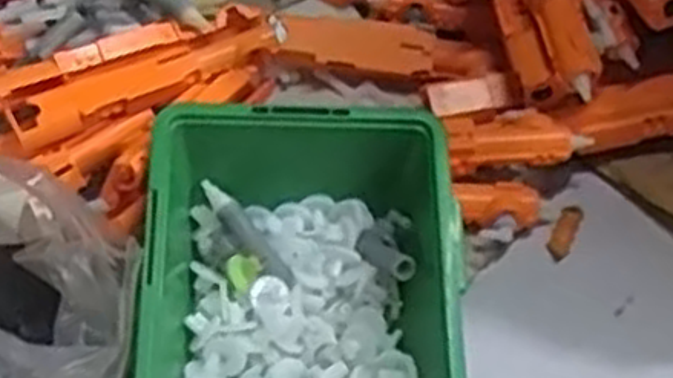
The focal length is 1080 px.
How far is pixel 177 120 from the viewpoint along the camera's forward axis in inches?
15.75

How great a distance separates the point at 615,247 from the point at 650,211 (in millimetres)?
23

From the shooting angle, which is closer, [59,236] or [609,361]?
[59,236]

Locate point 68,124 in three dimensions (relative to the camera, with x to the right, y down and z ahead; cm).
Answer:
(-10.7, -2.6, 42.4)

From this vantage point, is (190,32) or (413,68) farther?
(413,68)

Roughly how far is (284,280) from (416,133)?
7.4 cm

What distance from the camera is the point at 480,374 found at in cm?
40.8

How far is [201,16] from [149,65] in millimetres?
32

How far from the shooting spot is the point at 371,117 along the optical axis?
408 millimetres

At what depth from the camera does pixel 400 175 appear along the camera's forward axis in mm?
428

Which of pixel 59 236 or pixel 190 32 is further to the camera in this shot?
pixel 190 32

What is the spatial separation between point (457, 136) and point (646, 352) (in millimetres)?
112

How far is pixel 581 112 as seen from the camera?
0.463 meters

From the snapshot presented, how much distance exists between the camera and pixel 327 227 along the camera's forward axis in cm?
42.5

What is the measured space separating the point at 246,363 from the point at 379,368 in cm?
4.9

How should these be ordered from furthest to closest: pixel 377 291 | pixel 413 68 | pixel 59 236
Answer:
pixel 413 68, pixel 377 291, pixel 59 236

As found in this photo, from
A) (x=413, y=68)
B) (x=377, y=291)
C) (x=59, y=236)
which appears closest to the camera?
(x=59, y=236)

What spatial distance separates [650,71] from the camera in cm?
46.6

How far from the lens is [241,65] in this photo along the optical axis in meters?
0.455

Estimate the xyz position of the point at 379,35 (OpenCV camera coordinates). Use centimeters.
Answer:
(2.0, -7.1, 49.9)

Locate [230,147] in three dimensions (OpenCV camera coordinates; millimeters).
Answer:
(-41, -16, 413)

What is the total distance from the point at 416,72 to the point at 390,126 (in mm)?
94

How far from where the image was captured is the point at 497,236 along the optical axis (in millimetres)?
446
